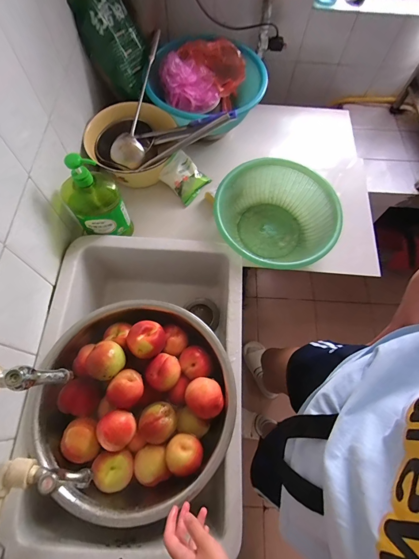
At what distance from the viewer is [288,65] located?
0.98m

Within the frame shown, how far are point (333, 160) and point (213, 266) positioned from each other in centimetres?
57.4

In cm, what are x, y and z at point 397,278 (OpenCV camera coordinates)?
(87.5, -0.3, 136.0)

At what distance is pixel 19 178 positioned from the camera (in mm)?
516

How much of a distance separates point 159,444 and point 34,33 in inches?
31.87

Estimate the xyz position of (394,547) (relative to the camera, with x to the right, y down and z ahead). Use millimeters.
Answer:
(138, 200, 219)

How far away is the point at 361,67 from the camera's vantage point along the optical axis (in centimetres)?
100.6

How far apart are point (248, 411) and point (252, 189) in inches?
36.71

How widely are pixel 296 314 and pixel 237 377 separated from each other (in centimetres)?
93.2

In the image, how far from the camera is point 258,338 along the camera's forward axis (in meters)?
1.42

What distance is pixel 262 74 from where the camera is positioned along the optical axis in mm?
836

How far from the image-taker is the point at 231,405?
0.57m

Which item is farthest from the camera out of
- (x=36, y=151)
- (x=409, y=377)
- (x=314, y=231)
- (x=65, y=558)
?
(x=314, y=231)

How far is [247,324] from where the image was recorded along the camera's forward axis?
142.4 centimetres

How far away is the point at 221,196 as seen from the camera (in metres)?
0.72

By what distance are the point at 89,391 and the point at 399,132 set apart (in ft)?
4.17

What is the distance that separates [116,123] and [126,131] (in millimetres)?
28

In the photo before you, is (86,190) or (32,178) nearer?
(32,178)

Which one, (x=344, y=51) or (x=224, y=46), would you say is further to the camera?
(x=344, y=51)

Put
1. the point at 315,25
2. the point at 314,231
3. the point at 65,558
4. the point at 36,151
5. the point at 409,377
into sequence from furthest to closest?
1. the point at 315,25
2. the point at 314,231
3. the point at 36,151
4. the point at 65,558
5. the point at 409,377

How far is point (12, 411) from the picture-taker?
0.55 metres

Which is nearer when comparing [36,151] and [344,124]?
[36,151]

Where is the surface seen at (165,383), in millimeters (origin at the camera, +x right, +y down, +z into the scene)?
(-87, 206, 578)
